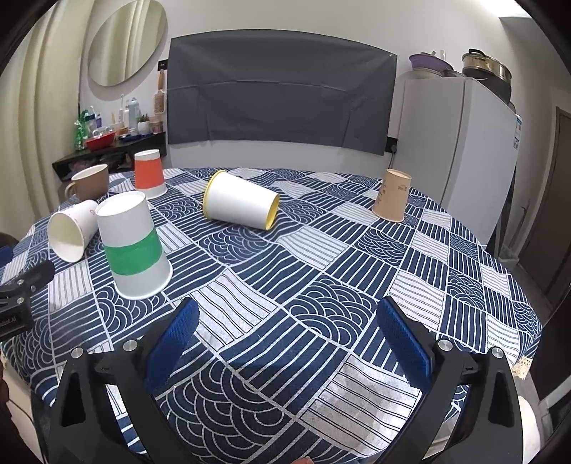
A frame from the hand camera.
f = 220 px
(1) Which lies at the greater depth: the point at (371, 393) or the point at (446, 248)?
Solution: the point at (446, 248)
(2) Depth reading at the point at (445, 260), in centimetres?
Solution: roughly 28.2 cm
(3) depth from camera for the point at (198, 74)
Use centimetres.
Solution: roughly 78.2 cm
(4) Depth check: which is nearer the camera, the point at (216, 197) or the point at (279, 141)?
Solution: the point at (216, 197)
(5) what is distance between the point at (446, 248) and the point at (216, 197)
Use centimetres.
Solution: roughly 38.4 cm
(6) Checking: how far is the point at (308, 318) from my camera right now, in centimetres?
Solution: roughly 18.7 cm
